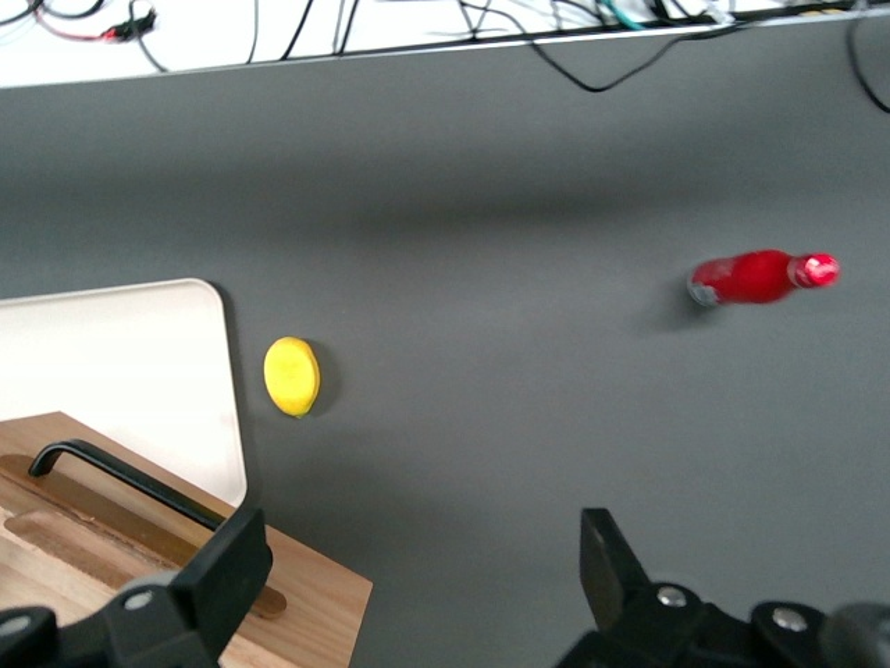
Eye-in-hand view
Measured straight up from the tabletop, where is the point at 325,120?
It's 0.0in up.
